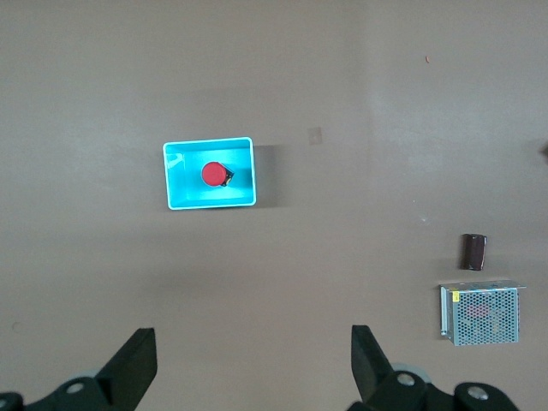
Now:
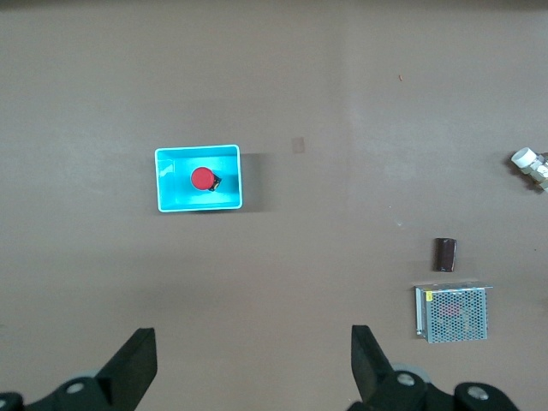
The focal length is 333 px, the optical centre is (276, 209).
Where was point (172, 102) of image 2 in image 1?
[180, 92]
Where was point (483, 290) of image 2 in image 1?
[515, 290]
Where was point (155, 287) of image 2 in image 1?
[167, 285]
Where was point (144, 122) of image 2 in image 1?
[151, 114]
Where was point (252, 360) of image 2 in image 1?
[267, 360]
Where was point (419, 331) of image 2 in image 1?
[444, 332]
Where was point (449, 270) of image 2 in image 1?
[478, 268]
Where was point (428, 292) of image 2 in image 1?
[455, 292]
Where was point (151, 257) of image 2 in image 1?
[162, 255]
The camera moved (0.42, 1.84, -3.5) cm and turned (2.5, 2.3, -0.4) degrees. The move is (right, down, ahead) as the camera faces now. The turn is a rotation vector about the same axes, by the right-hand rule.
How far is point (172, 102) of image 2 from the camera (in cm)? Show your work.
Same point in image 1: (180, 92)
Lens distortion: small
Without the rotation = (180, 92) rotated by (-2.5, -2.3, 0.4) degrees = (168, 106)
Parallax in x = 168 - 172 = -4 px, too small to triangulate
Depth ≈ 62.7 cm
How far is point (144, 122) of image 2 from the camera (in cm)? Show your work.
Same point in image 1: (151, 114)
Lens distortion: small
Without the rotation = (151, 114) rotated by (-2.5, -2.3, 0.4) degrees = (138, 127)
Parallax in x = 138 - 144 = -6 px, too small to triangulate
Depth ≈ 62.9 cm
